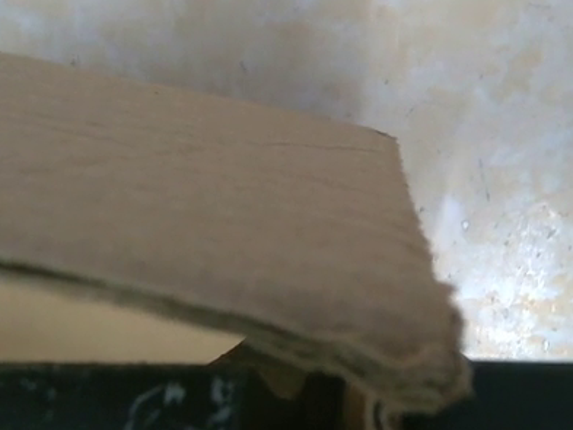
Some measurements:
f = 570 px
Find the distance between pixel (541, 325) and the camera. Use centimetres. Use a full sentence.
Answer:
The distance between the camera and pixel (541, 325) comes out to 31.5 cm.
Find the distance between pixel (515, 111) and the camera. Use centimetres. Use a full sentence.
Answer:
The distance between the camera and pixel (515, 111) comes out to 30.4 cm.
Find the distance between pixel (136, 26) and the camera. Use centimetres. Use a full sentence.
Answer:
The distance between the camera and pixel (136, 26) comes out to 34.7 cm.
Find the distance between pixel (199, 89) and the camera. Use centimetres. Use a full sentence.
Answer:
The distance between the camera and pixel (199, 89) comes out to 34.3 cm.
